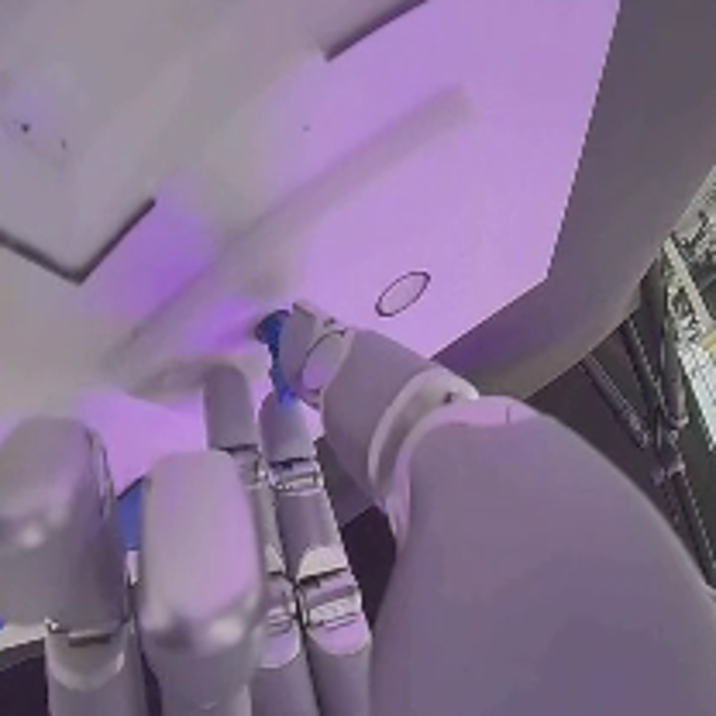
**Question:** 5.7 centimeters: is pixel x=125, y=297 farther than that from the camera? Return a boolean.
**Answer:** true

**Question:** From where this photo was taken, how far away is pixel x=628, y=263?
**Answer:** 32.2 centimeters

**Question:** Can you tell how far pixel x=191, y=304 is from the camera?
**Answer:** 11.6 centimeters

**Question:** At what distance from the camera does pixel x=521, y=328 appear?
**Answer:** 31.4 centimeters

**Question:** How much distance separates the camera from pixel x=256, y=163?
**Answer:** 9.5 centimeters

